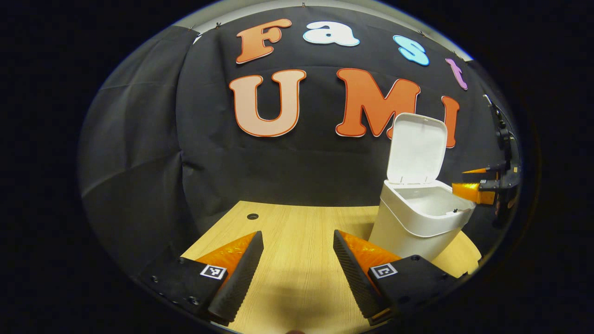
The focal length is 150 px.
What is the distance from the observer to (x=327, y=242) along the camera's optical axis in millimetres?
469

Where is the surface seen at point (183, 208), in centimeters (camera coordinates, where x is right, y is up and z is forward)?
(-52.8, -19.8, 52.3)

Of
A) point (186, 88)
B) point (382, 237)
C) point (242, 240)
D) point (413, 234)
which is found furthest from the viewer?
point (186, 88)

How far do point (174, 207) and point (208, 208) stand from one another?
0.191 metres

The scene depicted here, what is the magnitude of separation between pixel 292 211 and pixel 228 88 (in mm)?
692

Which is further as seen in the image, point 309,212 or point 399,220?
point 309,212

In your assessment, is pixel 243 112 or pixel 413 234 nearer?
pixel 413 234

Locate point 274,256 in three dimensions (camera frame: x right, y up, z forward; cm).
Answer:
(-7.3, -32.4, 41.1)

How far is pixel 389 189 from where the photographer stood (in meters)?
0.274

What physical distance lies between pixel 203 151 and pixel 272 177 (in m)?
0.336

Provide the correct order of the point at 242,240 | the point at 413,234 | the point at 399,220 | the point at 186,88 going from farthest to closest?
the point at 186,88
the point at 399,220
the point at 413,234
the point at 242,240

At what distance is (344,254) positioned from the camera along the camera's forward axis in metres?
0.101

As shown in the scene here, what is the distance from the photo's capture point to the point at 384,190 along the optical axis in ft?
1.005

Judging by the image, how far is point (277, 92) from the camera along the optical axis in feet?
1.520

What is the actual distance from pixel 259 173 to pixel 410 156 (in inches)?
22.47

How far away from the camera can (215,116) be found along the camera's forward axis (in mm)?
529

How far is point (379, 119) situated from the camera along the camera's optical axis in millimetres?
453

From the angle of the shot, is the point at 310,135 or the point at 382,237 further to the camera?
the point at 310,135

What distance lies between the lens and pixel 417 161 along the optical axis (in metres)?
0.294

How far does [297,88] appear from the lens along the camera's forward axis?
1.462 ft

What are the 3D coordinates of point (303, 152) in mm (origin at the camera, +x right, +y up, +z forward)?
(25, 79, 562)

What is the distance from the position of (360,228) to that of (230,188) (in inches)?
24.64

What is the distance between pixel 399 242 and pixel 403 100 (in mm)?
542
